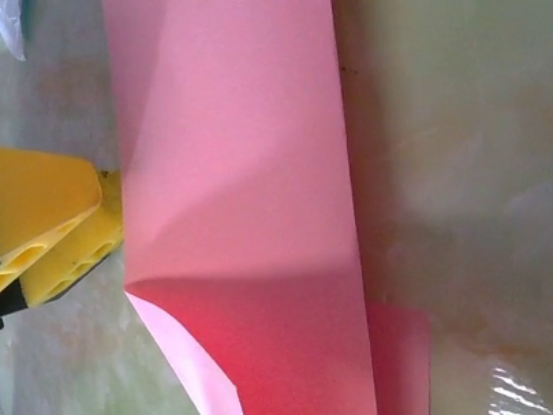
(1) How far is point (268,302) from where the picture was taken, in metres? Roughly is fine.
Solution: About 0.14 m from the camera.
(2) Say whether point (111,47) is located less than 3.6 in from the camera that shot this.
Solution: no
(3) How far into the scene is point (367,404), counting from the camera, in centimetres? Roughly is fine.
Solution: That's 12 cm.
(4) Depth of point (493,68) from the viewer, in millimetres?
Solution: It's 97 mm away.
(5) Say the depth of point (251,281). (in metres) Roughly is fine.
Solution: It's 0.14 m away.
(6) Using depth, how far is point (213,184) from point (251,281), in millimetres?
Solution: Around 30 mm, point to point.
